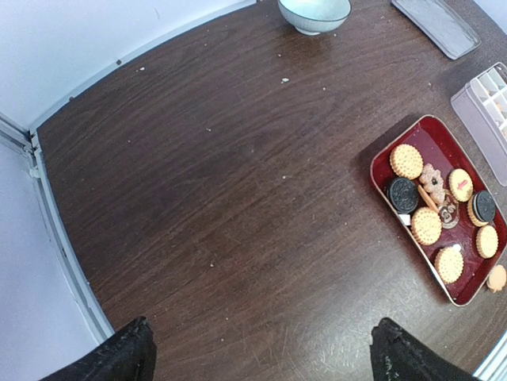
If you cut the picture in two and binned the half without the flower-shaped cookie near (432,180), which half, left or right, did you bin?
=> left
Measuring the gap starting at the flower-shaped cookie near (432,180) and ending at the gripper, which direction would the ruler point, from the camera's view, left or right?
=> left
The tray near (428,135) sits toward which compass direction, east or west, if this photo was taken with the camera level and looking north?
=> east
